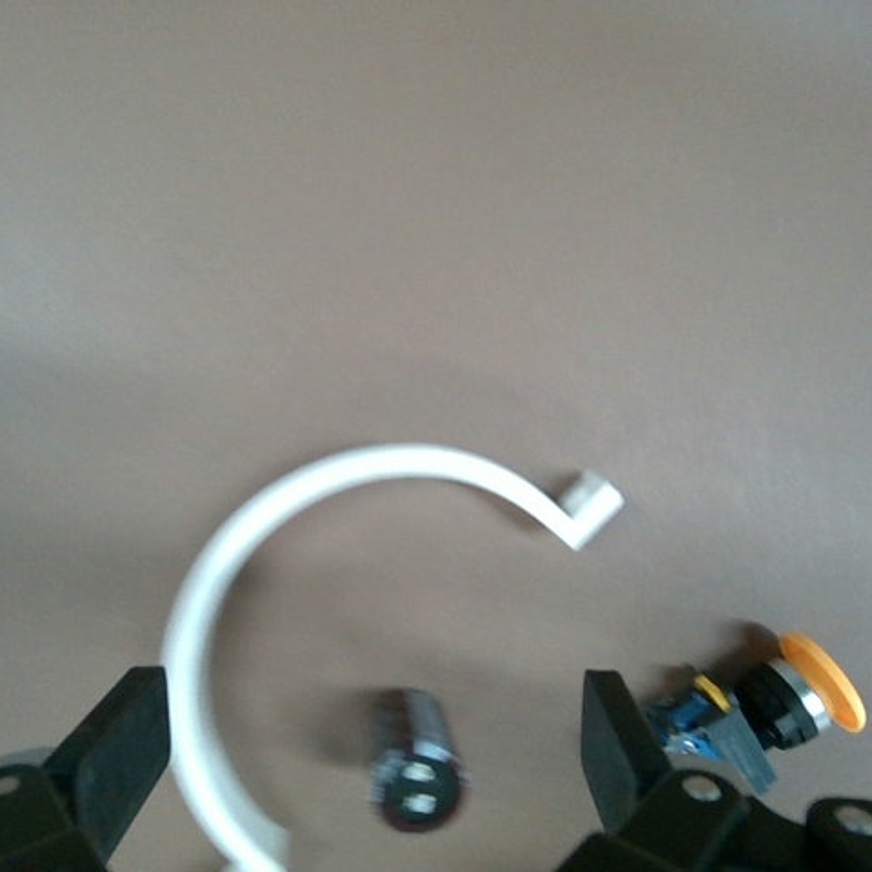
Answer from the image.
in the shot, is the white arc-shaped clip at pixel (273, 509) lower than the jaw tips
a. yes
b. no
b.

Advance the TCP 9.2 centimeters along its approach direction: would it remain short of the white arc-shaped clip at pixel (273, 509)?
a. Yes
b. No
b.

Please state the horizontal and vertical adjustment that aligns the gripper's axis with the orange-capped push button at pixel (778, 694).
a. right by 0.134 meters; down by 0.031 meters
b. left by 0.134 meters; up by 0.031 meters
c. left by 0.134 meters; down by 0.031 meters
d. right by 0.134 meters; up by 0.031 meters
a.

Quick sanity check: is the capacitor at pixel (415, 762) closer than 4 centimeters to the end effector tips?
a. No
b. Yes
a.

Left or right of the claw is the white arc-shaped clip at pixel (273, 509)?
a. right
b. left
b.

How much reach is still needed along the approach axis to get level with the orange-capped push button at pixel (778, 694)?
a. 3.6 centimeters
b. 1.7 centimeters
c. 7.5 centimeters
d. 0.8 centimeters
c.

